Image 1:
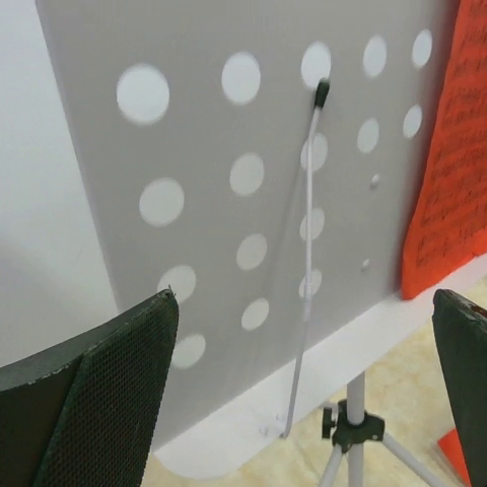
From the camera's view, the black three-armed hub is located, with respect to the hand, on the right.
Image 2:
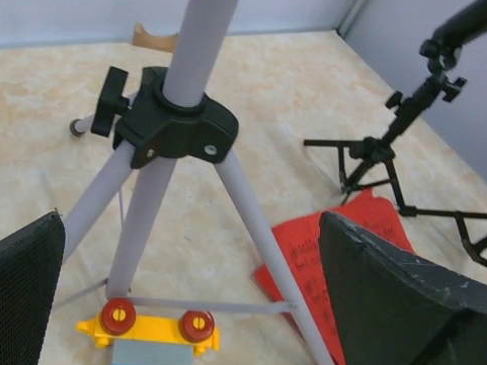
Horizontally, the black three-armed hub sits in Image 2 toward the left.
